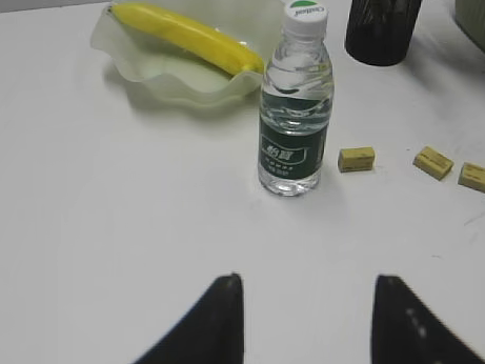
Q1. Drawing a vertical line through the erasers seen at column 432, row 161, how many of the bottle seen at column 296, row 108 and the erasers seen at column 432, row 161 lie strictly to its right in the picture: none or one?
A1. none

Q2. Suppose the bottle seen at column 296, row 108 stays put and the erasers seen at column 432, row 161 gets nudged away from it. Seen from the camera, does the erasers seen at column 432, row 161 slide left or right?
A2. right

